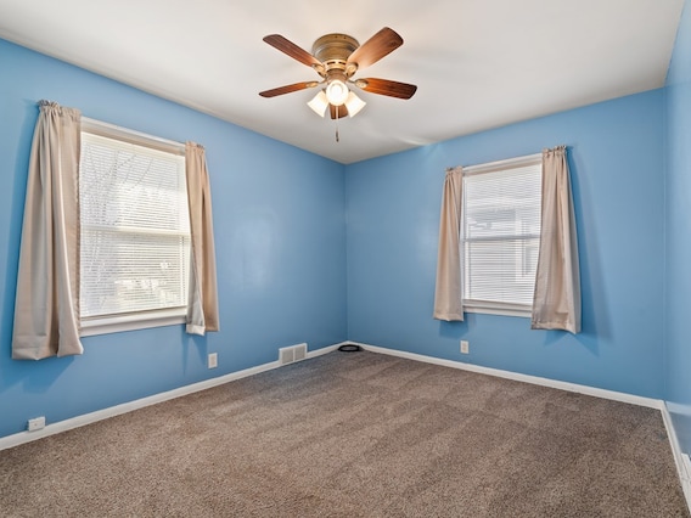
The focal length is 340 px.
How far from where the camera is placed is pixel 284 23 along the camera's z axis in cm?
208

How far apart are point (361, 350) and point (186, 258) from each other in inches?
102

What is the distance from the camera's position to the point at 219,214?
343 centimetres

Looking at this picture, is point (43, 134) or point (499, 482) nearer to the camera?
point (499, 482)

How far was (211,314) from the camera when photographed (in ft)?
10.4

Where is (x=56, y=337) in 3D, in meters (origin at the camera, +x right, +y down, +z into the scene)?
(-2.01, 0.54, 2.32)

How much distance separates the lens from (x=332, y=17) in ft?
6.63

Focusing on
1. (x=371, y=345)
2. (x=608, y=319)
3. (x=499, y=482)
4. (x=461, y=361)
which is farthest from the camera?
(x=371, y=345)

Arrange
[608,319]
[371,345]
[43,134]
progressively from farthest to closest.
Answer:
[371,345] → [608,319] → [43,134]

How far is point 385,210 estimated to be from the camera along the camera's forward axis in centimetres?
457

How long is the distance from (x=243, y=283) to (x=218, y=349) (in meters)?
0.72

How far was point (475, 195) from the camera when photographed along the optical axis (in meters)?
3.85

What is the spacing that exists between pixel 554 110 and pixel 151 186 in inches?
149

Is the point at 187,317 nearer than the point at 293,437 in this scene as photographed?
No

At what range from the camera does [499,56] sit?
7.95ft

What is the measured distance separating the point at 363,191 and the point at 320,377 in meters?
2.58

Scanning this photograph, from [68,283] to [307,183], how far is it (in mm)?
2786

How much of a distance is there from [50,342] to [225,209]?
5.88ft

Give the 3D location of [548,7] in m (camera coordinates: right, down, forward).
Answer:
(1.17, -1.45, 1.97)

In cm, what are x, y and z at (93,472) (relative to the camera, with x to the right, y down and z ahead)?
(-147, 124, 195)

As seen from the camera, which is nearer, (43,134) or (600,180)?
(43,134)

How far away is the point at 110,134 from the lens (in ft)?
8.67

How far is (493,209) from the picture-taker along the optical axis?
3.72m
